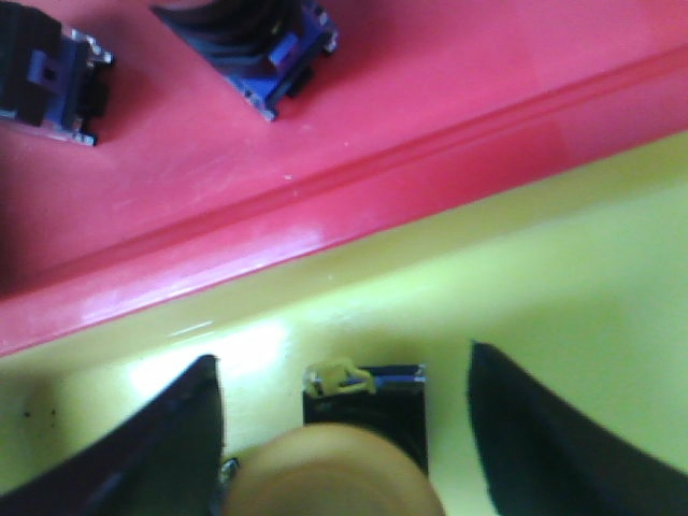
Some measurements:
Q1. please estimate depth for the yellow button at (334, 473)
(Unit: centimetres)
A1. 8.5 centimetres, roughly.

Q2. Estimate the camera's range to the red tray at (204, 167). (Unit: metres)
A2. About 0.163 metres.

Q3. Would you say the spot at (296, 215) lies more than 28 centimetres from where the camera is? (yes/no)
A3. no

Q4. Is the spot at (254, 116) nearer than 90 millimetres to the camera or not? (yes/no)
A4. no

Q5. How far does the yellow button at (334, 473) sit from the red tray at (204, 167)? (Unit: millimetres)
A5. Somewhere around 107 millimetres.

